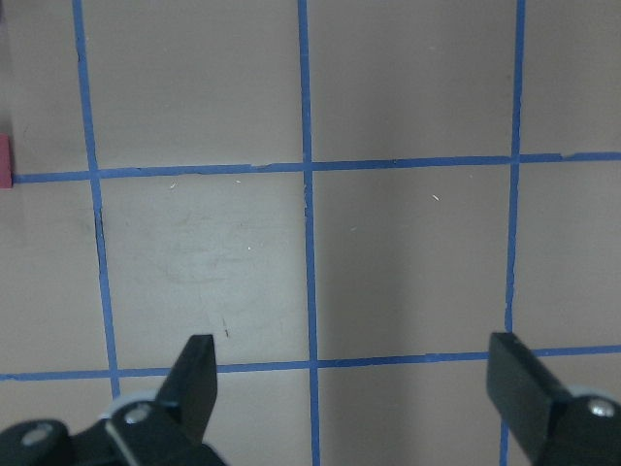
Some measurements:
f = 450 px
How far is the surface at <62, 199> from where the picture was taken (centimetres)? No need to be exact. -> The surface at <62, 199> is at a depth of 52 cm.
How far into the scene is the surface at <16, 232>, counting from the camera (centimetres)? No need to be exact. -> From the viewpoint of this photo, the surface at <16, 232> is 52 cm away.
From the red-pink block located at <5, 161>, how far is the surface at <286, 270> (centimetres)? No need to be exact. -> The straight-line distance between the red-pink block located at <5, 161> and the surface at <286, 270> is 33 cm.
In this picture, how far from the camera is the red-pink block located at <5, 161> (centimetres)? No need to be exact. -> The depth of the red-pink block located at <5, 161> is 50 cm.
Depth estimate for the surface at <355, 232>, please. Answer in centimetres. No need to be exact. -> Along the camera's viewing axis, the surface at <355, 232> is 53 cm out.
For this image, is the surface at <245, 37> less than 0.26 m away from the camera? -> no
